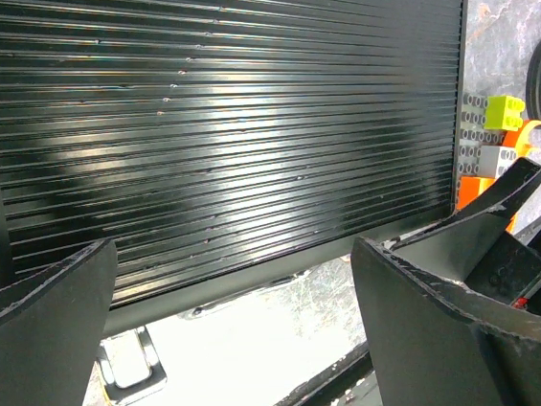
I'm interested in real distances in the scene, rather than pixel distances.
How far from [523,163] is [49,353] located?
1.026ft

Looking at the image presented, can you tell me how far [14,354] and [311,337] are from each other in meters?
0.27

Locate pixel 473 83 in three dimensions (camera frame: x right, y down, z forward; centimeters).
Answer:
(20.1, -11.9, 42.5)

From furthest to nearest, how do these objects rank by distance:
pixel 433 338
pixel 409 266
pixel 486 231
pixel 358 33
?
pixel 486 231, pixel 358 33, pixel 409 266, pixel 433 338

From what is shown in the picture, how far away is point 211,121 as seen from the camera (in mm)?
169

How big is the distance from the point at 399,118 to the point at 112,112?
170 millimetres

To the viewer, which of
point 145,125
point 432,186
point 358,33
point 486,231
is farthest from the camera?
point 486,231

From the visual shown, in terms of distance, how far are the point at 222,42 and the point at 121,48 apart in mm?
43

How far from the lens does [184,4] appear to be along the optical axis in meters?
0.15

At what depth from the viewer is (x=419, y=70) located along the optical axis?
0.26 metres

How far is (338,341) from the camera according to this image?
351 mm

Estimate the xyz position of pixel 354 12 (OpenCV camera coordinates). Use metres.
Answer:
(0.043, -0.097, 0.214)

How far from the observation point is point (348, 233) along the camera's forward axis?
9.19 inches

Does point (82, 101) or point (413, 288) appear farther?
point (82, 101)

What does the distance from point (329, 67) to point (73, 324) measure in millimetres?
164

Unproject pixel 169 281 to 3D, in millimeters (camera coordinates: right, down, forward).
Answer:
(-41, 32, 166)

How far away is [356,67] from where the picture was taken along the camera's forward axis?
0.22 m

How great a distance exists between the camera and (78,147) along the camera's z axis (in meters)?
0.14

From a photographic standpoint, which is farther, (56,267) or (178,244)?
(178,244)

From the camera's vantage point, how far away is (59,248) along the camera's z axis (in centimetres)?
13.7

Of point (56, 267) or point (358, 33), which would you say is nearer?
point (56, 267)

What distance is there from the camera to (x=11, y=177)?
12.5 cm

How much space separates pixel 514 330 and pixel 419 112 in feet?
0.69
